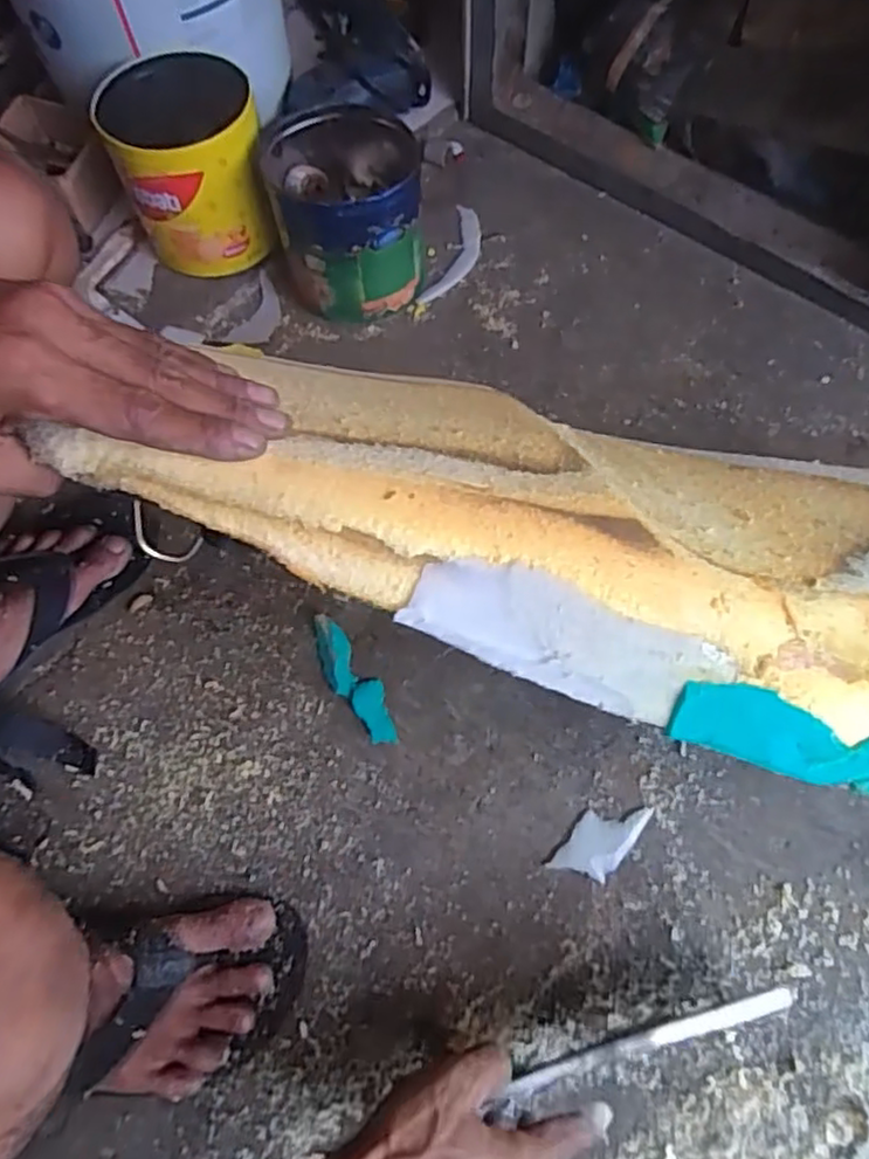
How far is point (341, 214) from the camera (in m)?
0.716
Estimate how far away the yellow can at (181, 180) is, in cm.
79.5
